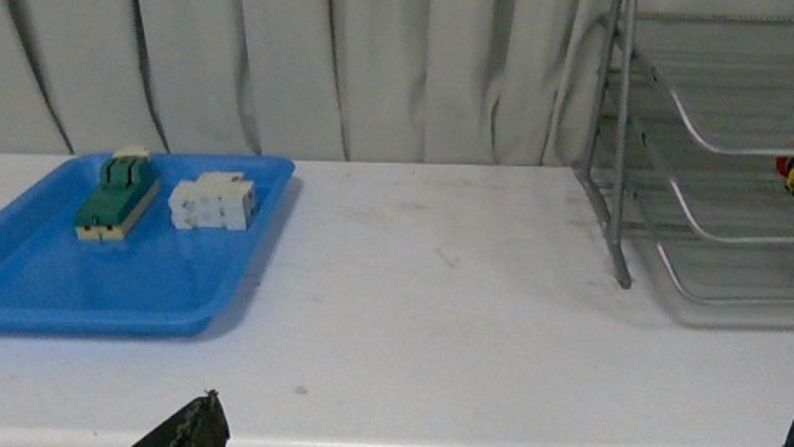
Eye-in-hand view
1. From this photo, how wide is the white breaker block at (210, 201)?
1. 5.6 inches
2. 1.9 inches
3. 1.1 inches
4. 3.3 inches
4
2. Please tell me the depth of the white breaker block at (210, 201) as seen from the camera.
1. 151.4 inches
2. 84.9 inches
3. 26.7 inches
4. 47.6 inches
3
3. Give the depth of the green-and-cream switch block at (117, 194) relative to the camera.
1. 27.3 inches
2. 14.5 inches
1
